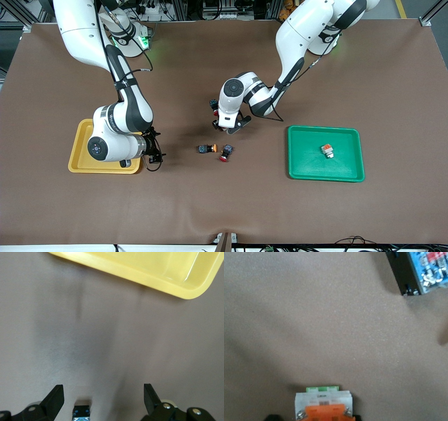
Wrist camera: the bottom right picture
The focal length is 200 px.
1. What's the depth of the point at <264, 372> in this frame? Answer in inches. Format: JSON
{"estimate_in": 5.4}
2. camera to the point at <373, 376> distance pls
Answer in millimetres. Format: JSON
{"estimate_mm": 147}
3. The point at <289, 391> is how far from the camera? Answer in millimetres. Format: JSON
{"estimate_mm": 141}
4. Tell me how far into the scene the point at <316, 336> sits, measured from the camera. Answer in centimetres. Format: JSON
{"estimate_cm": 13.8}
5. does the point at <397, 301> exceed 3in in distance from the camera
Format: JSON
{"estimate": true}
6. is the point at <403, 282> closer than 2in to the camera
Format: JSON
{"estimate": false}
